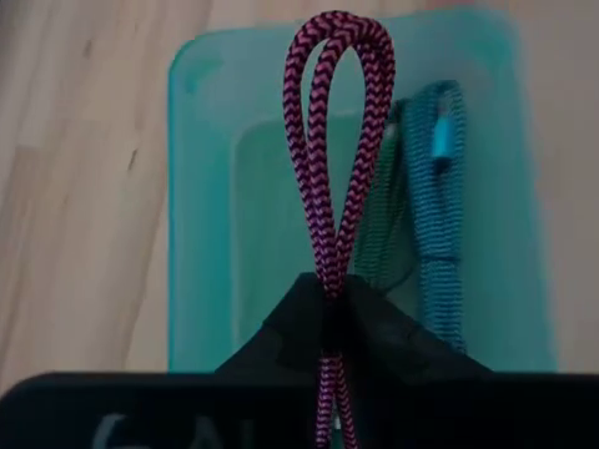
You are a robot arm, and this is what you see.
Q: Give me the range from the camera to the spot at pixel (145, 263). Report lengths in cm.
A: 20.1 cm from the camera.
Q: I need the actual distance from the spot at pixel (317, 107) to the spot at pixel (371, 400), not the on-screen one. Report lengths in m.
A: Straight line: 0.061 m.
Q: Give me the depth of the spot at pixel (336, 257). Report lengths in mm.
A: Its depth is about 95 mm.
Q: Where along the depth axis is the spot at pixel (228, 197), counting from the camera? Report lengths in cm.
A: Approximately 20.2 cm.
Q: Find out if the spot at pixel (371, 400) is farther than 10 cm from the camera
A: Nope.
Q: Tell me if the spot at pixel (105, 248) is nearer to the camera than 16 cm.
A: Nope.
